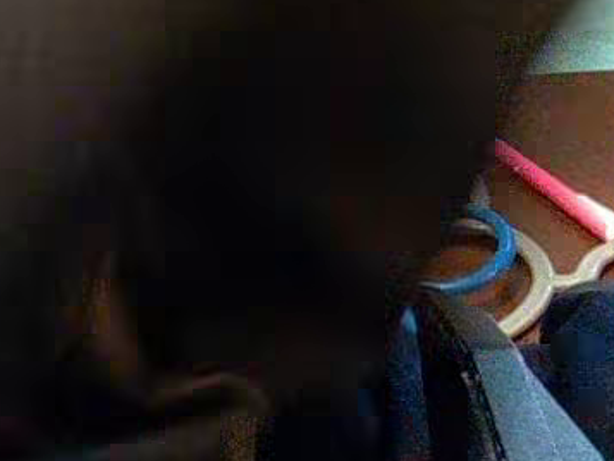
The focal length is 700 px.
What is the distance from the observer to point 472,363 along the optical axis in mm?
81

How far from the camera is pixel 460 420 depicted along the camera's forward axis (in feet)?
0.263

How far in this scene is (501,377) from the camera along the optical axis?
8.0 cm

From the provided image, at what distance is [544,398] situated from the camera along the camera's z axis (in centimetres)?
7.9

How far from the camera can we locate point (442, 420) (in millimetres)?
86

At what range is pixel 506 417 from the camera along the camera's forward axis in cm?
7.4

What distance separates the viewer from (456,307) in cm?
9.0
